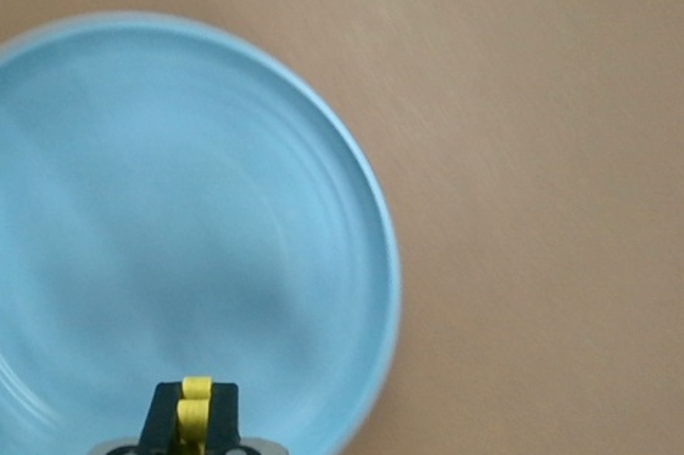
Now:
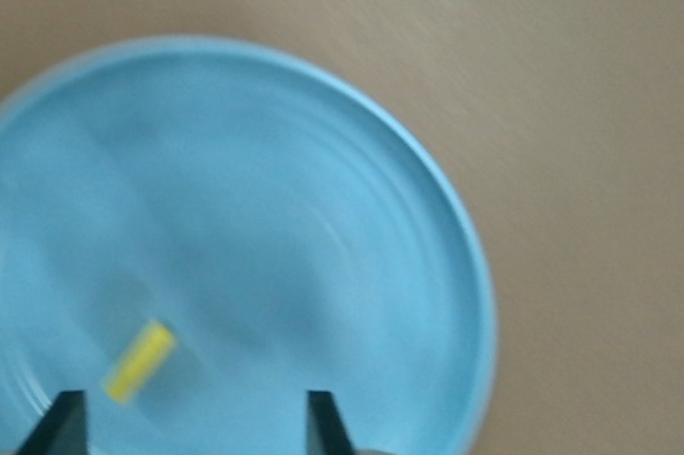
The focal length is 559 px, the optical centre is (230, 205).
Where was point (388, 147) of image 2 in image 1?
[327, 134]
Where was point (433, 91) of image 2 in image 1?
[372, 89]
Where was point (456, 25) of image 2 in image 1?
[396, 32]
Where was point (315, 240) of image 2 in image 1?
[255, 217]
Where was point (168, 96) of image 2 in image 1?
[132, 71]
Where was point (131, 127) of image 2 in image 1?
[96, 96]
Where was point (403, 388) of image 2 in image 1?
[326, 365]
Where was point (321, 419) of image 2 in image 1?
on the gripper
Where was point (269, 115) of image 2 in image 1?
[222, 97]
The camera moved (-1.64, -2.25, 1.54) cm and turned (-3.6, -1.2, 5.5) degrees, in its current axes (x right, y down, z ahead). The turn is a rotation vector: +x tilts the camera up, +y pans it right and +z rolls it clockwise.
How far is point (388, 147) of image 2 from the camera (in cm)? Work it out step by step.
Match in image 1: (327, 134)
Lens distortion: small
With the camera's turn undone = (327, 134) rotated by (3.6, 1.2, -5.5) degrees = (331, 88)
Parallax in y = 88 − 147 = -59 px
Pixels from centre = 88 − 205 = -117 px
Depth = (focal length × move down − pixels from centre × move ahead) / parallax = (559 × (-2.25) − (-117) × 1.54) / (-59) = (-1257.75 − (-180.18)) / (-59) = -1077.57 / (-59) = 18.3 cm
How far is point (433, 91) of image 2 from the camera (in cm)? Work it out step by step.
Match in image 1: (372, 89)
Lens distortion: small
With the camera's turn undone = (372, 89) rotated by (3.6, 1.2, -5.5) degrees = (373, 37)
Parallax in x = 373 − 433 = -60 px
Pixels from centre = 373 − 230 = 143 px
Depth = (focal length × move right − pixels from centre × move ahead) / parallax = (559 × (-1.64) − 143 × 1.54) / (-60) = (-916.76 − 220.22) / (-60) = -1136.98 / (-60) = 18.9 cm
